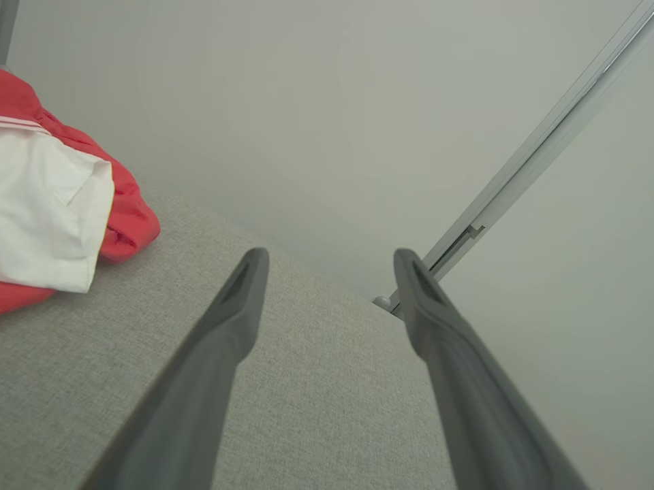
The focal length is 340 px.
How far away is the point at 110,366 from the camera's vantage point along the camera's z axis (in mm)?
215

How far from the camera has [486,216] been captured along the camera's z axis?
2.233 ft

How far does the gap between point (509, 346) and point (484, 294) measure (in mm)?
171

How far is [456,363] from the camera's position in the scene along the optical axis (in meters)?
0.07

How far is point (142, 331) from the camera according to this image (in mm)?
245

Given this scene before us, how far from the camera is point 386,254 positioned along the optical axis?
2.411 ft

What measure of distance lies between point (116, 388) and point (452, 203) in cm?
63.0

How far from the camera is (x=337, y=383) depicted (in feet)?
0.99

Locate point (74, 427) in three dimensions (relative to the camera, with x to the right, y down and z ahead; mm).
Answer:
(-136, 98, 181)

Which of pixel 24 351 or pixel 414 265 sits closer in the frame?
pixel 414 265

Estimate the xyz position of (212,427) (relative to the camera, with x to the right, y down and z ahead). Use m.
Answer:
(-0.023, 0.037, 0.068)

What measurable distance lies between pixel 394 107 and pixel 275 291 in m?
0.43

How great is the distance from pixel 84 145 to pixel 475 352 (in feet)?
1.11

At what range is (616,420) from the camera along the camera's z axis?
2.813 feet

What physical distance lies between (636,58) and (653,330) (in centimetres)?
61.7

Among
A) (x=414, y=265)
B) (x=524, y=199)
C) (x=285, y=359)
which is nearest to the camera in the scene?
(x=414, y=265)

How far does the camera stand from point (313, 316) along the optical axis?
1.196ft

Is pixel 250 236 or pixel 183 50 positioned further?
pixel 183 50

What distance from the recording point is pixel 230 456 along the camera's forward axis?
0.21m

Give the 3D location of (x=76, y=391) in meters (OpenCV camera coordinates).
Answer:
(-0.144, 0.085, 0.194)

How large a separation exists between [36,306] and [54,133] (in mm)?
152

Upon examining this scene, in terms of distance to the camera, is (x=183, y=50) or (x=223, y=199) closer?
(x=183, y=50)

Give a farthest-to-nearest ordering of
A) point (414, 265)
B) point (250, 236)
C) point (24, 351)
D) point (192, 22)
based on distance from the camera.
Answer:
point (192, 22) > point (250, 236) > point (24, 351) > point (414, 265)
